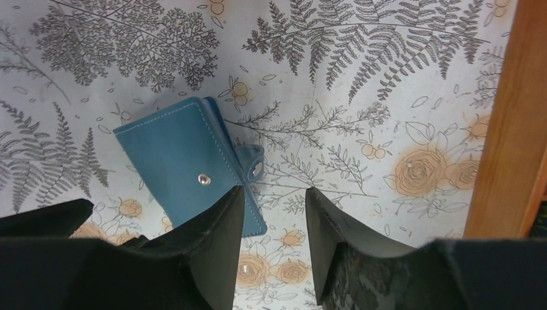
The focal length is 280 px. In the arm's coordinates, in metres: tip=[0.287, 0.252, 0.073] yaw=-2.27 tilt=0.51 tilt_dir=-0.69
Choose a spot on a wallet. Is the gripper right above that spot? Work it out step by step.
Wallet: pixel (188, 161)
Where the gripper would land: (276, 150)
Offset right in the picture ≈ -0.056 m
Offset up in the picture ≈ 0.003 m
Picture right, in the arm's axes = (cos(yaw), sin(yaw)) = (cos(-2.27), sin(-2.27)) = (-0.644, -0.765)
Picture up, in the arm's axes = (-sin(yaw), cos(yaw)) = (0.765, -0.644)
Move = offset right × picture right + offset up × picture up = -0.056 × (-0.644, -0.765) + 0.003 × (0.765, -0.644) = (0.038, 0.041) m
New position = tip + move = (0.287, 0.252) + (0.038, 0.041) = (0.325, 0.293) m
Length of the move = √(0.038² + 0.041²) = 0.056 m
Lined up (within 0.02 m)? 0.056 ≥ 0.02, so no
